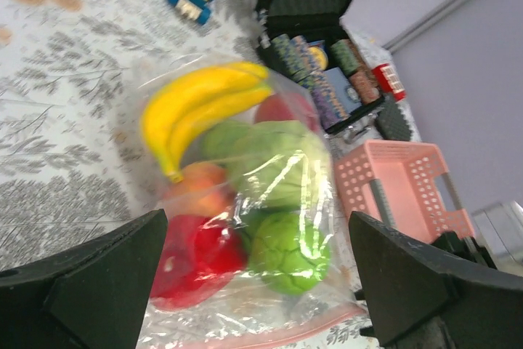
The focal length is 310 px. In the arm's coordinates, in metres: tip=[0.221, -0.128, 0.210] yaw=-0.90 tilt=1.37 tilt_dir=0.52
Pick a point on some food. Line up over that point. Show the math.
Food: pixel (290, 251)
Where the gripper would land: (132, 272)
Offset right in the picture ~ 0.094 m
Offset up in the picture ~ 0.011 m
Picture right, in the arm's axes = (cos(yaw), sin(yaw)) = (cos(-0.90), sin(-0.90)) = (0.622, -0.783)
Picture up, in the arm's axes = (-sin(yaw), cos(yaw)) = (0.783, 0.622)
Move = offset right * picture right + offset up * picture up = 0.094 * (0.622, -0.783) + 0.011 * (0.783, 0.622) = (0.067, -0.067) m
Target = tip + move = (0.221, -0.128) + (0.067, -0.067) = (0.288, -0.195) m
Length of the move = sqrt(0.067**2 + (-0.067)**2) = 0.095 m
Lined up before moving (within 0.02 m)? 0.095 >= 0.02, so no
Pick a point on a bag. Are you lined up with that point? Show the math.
Bag: pixel (239, 273)
Where the gripper would land: (132, 272)
Offset right in the picture ~ 0.070 m
Offset up in the picture ~ -0.004 m
Picture right, in the arm's axes = (cos(yaw), sin(yaw)) = (cos(-0.90), sin(-0.90)) = (0.622, -0.783)
Picture up, in the arm's axes = (-sin(yaw), cos(yaw)) = (0.783, 0.622)
Move = offset right * picture right + offset up * picture up = 0.070 * (0.622, -0.783) + (-0.004) * (0.783, 0.622) = (0.040, -0.057) m
Target = tip + move = (0.221, -0.128) + (0.040, -0.057) = (0.261, -0.185) m
Length of the move = sqrt(0.040**2 + (-0.057)**2) = 0.070 m
Lined up (within 0.02 m)? 0.070 >= 0.02, so no
